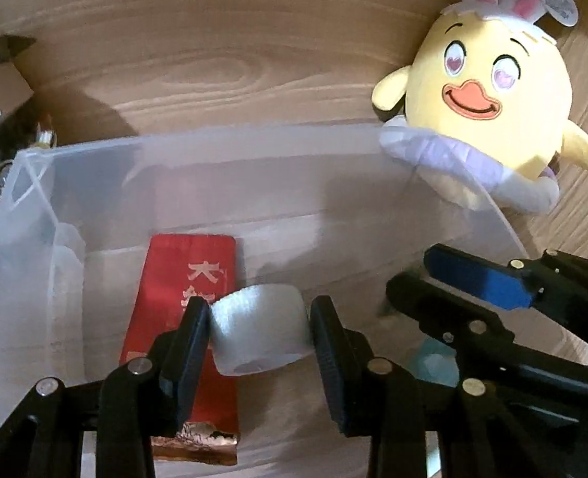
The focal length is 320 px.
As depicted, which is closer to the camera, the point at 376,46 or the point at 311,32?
the point at 311,32

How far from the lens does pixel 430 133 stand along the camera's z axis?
20.1 cm

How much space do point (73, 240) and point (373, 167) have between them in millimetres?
200

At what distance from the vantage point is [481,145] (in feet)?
0.645

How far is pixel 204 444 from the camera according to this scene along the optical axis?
10.7 cm

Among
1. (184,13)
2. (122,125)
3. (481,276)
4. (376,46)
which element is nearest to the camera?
(481,276)

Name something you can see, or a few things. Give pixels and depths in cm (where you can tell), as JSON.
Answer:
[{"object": "white tape roll", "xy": [260, 329], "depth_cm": 10.0}, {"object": "clear plastic bin", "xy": [18, 220]}, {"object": "red packet", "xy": [184, 300]}]

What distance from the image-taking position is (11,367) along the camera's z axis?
78mm

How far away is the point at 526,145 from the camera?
184mm

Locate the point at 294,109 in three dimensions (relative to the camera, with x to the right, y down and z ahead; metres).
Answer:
(0.002, -0.118, 0.277)

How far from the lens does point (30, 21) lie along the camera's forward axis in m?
0.115

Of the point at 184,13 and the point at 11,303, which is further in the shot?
the point at 184,13

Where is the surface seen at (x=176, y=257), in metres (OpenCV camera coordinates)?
(-0.068, 0.011, 0.178)

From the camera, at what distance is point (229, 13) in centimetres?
18.2

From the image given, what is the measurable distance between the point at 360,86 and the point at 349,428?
0.961 ft

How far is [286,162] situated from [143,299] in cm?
11.0

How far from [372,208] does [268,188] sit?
0.093 meters

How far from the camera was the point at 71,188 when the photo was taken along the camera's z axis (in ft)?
0.457
